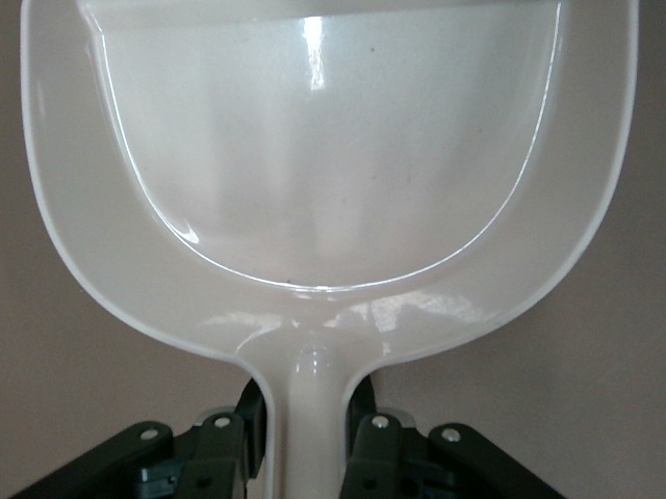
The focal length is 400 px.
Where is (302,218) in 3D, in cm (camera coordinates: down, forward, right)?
(-1.8, 20.3, -1.7)

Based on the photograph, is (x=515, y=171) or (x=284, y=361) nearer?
(x=284, y=361)

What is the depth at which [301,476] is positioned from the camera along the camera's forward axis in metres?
0.133

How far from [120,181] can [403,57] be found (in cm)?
15.0

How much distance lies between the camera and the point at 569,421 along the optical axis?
202 millimetres

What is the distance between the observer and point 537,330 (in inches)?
7.74

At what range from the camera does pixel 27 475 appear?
23.8cm

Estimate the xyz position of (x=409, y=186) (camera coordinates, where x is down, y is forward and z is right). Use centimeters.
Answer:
(-3.3, 19.8, 3.6)

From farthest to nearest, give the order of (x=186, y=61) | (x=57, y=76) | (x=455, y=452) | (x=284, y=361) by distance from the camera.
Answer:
(x=186, y=61) > (x=57, y=76) > (x=284, y=361) > (x=455, y=452)

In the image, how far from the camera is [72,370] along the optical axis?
224 millimetres

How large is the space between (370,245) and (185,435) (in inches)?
4.63

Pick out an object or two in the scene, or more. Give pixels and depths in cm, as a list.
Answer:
- dustpan handle (311, 417): 14.0 cm

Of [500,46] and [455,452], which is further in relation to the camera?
[500,46]

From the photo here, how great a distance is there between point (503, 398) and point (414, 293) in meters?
0.076

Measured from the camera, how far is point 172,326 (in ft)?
0.508

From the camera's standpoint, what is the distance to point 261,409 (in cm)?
13.7

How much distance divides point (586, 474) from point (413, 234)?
0.503 feet

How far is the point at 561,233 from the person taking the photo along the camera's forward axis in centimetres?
16.7
